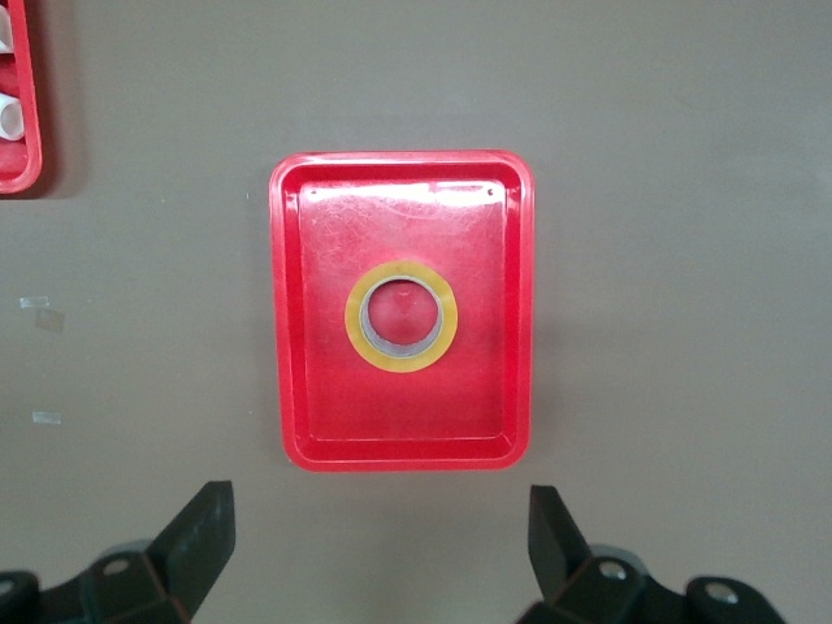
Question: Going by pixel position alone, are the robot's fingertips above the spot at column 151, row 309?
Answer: No.

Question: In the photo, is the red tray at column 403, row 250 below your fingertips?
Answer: No.

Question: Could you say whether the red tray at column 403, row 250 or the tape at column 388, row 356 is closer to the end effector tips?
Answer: Closer one's the tape.

